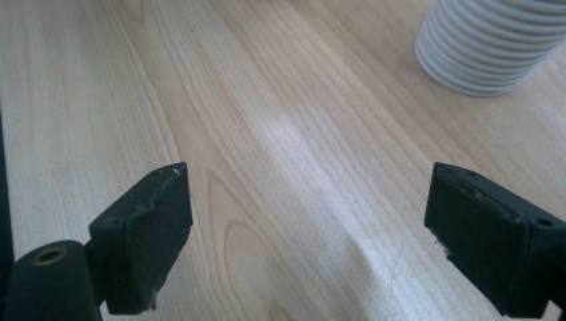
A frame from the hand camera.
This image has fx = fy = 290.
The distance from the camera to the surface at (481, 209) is 7.2 cm.
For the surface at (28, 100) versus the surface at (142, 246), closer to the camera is the surface at (142, 246).
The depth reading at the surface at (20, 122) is 17.6 cm.
